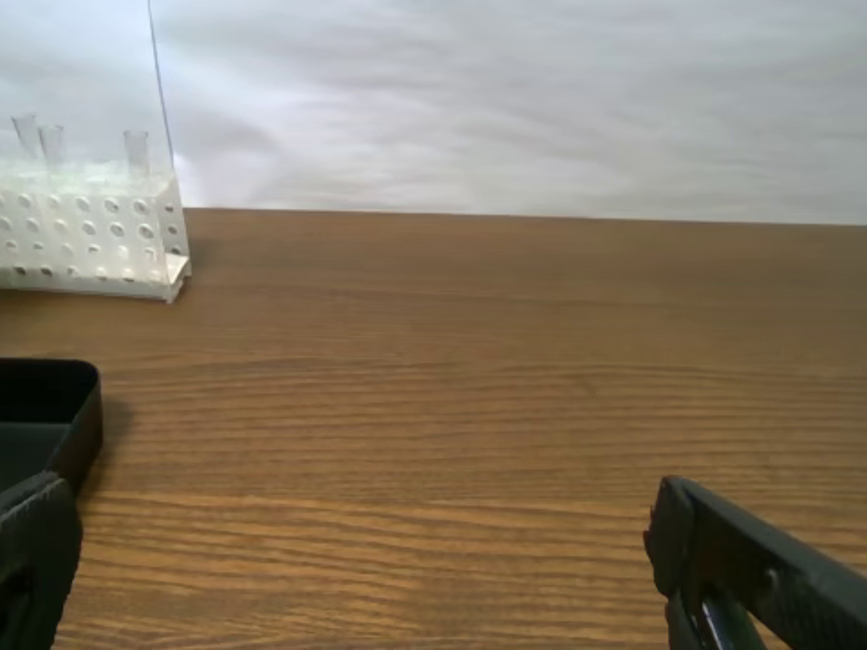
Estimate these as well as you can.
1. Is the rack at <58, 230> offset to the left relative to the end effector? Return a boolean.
true
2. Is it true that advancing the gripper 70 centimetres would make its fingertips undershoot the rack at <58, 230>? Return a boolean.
false
